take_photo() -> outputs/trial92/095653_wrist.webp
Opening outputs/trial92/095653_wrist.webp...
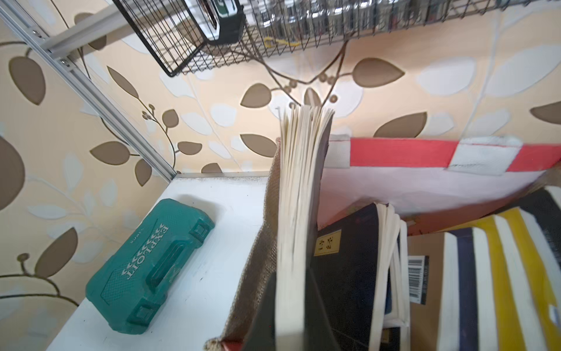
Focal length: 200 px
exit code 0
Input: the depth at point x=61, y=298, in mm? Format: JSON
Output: {"estimate_mm": 512}
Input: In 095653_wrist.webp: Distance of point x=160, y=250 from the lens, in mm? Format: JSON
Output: {"estimate_mm": 454}
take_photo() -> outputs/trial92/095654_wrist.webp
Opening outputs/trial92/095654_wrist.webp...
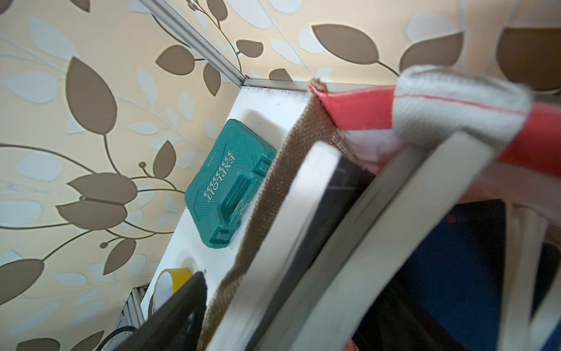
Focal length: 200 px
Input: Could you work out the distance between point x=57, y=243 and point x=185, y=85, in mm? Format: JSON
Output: {"estimate_mm": 507}
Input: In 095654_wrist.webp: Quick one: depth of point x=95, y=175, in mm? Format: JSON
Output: {"estimate_mm": 512}
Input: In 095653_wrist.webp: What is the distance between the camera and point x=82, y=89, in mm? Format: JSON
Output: {"estimate_mm": 542}
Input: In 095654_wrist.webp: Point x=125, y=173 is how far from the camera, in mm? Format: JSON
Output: {"estimate_mm": 555}
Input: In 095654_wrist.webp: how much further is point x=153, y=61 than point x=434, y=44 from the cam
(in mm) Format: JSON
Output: {"estimate_mm": 277}
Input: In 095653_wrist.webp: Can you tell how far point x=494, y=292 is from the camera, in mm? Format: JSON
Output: {"estimate_mm": 148}
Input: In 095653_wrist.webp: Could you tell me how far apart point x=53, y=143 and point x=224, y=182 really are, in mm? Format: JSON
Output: {"estimate_mm": 431}
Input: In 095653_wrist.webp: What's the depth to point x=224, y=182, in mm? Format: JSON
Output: {"estimate_mm": 638}
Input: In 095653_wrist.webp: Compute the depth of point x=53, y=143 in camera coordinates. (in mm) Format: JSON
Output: {"estimate_mm": 503}
